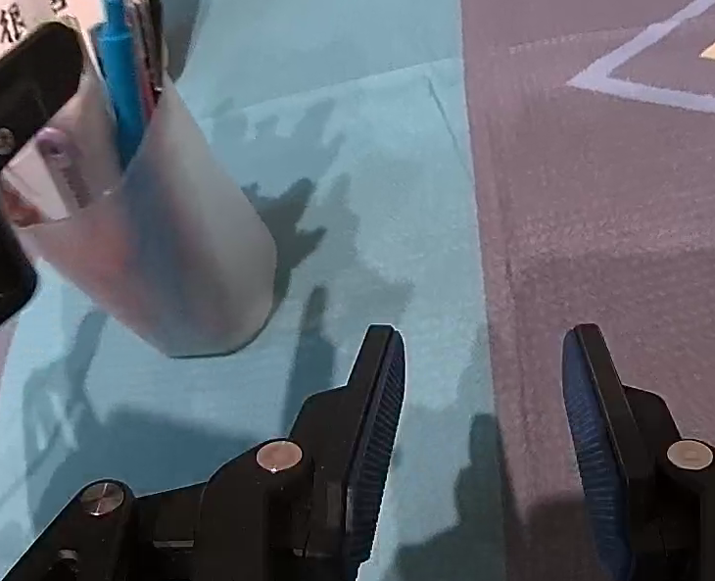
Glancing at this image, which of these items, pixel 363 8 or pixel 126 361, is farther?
pixel 363 8

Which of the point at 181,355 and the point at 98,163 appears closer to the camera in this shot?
the point at 98,163

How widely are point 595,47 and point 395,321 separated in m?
0.16

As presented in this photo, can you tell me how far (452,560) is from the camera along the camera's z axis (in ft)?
0.56

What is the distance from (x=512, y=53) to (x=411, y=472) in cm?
19.9

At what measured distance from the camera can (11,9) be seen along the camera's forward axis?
320 millimetres

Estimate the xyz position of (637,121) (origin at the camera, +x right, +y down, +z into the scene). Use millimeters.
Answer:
(116, -69, 225)

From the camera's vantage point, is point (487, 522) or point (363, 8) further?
point (363, 8)

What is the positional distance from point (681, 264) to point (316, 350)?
0.14 metres

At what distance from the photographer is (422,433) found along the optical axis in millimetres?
195

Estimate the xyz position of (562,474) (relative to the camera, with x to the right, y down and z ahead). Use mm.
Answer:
(59, 58, 171)

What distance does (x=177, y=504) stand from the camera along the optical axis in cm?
8.2

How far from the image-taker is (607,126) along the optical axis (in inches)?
9.02

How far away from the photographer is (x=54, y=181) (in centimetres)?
15.9

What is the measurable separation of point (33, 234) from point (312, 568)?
145 mm

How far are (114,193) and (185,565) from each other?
12.0cm

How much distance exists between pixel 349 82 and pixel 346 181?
6.7cm

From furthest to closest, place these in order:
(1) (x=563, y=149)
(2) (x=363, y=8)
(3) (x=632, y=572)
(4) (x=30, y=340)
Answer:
(2) (x=363, y=8)
(4) (x=30, y=340)
(1) (x=563, y=149)
(3) (x=632, y=572)

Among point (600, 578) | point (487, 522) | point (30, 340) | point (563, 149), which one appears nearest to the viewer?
point (600, 578)

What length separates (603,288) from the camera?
196mm

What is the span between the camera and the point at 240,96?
0.32m

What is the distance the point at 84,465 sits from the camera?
0.771ft

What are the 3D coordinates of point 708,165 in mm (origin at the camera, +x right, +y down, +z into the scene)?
(136, -46, 203)
